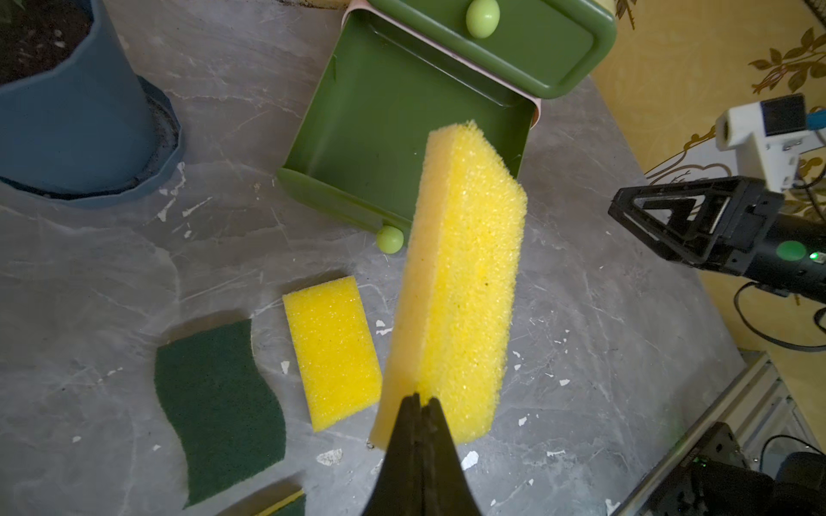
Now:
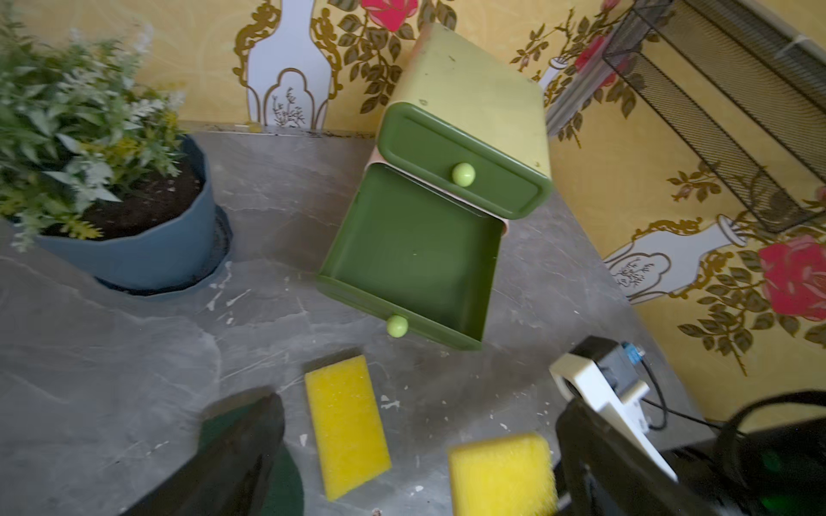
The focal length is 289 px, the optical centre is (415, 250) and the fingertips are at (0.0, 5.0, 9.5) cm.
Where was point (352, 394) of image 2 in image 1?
[339, 319]
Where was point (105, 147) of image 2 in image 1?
out of view
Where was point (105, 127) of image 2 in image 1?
out of view
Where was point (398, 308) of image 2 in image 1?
[390, 213]
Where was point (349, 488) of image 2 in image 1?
[339, 418]
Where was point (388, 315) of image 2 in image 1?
[379, 226]
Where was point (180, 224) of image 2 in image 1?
[60, 82]
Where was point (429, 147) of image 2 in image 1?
out of view
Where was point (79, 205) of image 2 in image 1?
out of view
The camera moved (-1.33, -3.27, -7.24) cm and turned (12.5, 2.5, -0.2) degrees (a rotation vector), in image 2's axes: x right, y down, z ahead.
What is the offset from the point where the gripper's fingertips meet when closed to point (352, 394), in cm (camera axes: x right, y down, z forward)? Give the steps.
Same point in image 1: (339, 319)
Lens distortion: small
With the camera's turn undone = (339, 319) rotated by (-12.5, -2.5, 0.2) degrees = (318, 392)
Parallax in x = 318 - 352 = -34 px
Pixels from centre = 318 - 415 = -97 px
Depth = (focal length × move right - pixels from centre × move ahead) / parallax = (289 × (-1.33) - (-97) × (-7.24)) / (-34) = (-384.37 - 702.28) / (-34) = -1086.65 / (-34) = 32.0 cm
Right of the camera ≈ -7.1 cm
Down from the camera ≈ 15.1 cm
From the fingertips = (right, down, depth) - fingertips = (-7.1, 15.1, 32.0) - (0.0, 5.0, 9.5) = (-7.1, 10.1, 22.5) cm
If I closed now, would that point be between the fingertips? no
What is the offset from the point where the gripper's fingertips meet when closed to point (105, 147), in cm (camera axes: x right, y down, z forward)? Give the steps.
Same point in image 1: out of view, so can't triangulate
Depth ≈ 19.5 cm
Right of the camera ≈ -21.1 cm
Down from the camera ≈ -6.5 cm
From the fingertips = (right, down, depth) - fingertips = (-21.1, -6.5, 19.5) - (0.0, 5.0, 9.5) = (-21.1, -11.5, 10.0) cm
If I closed now, would that point be between the fingertips? no
